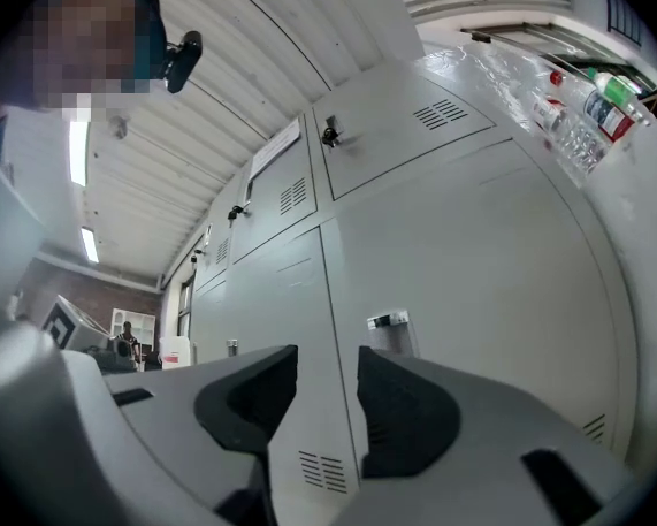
[INFO] front-most of point (442, 192), point (335, 158): point (442, 192)
[INFO] point (204, 253) z-depth (centimeters): 55
[INFO] point (239, 306) depth estimate (centimeters): 31
